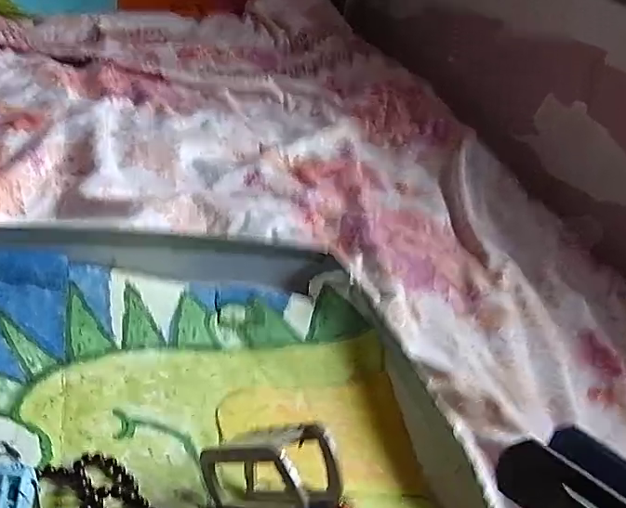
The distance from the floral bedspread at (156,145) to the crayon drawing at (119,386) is 0.42 metres.
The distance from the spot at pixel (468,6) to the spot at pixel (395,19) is 0.30 metres.
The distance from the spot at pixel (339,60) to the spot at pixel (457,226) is 0.66 metres.
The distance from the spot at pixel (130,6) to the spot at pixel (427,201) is 0.99 metres.
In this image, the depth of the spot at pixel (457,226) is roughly 0.81 metres.
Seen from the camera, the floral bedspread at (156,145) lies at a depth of 0.65 metres.
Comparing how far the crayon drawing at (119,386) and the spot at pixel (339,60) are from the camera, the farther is the spot at pixel (339,60).
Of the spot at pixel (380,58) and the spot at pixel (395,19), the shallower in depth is the spot at pixel (380,58).
